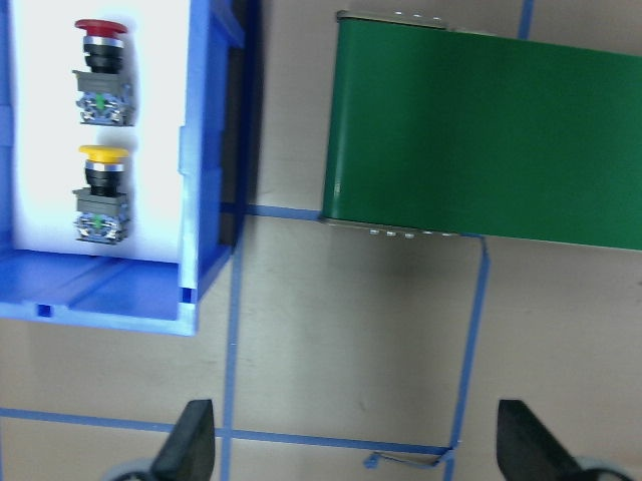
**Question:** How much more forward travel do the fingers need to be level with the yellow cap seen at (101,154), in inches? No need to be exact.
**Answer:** 9 inches

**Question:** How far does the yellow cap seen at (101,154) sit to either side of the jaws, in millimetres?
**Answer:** left 192 millimetres

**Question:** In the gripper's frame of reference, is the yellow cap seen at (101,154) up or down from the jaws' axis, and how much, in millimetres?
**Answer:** up 103 millimetres

